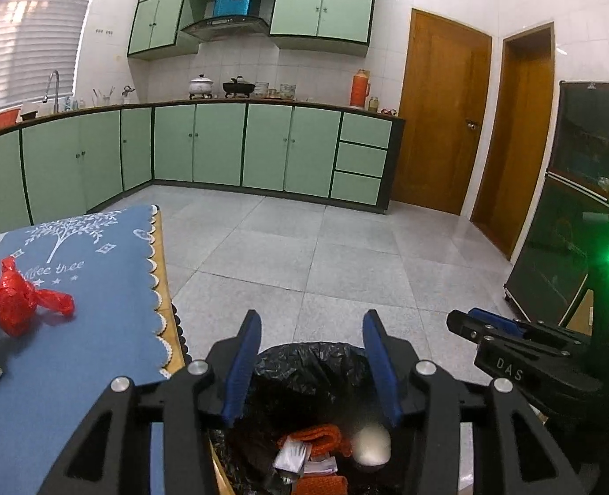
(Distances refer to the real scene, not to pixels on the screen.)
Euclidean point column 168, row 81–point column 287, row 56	134 centimeters.
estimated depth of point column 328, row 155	198 centimeters.
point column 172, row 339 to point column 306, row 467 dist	38 centimeters.
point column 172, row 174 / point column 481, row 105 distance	309 centimeters.
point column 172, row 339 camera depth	20 centimeters.
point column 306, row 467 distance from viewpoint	37 centimeters.
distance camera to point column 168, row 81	230 centimeters.
